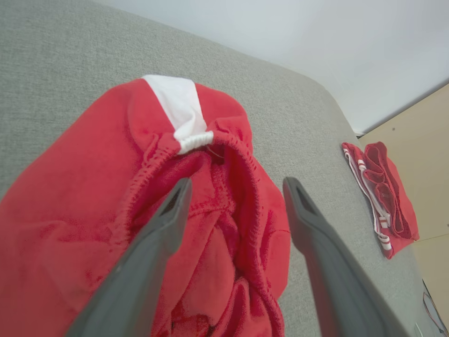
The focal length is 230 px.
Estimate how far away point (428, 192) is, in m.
1.025
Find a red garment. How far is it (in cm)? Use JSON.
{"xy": [372, 165], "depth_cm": 35.8}
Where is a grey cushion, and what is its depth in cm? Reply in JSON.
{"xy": [33, 55], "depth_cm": 16.6}
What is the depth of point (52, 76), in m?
0.166
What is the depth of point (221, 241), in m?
0.131
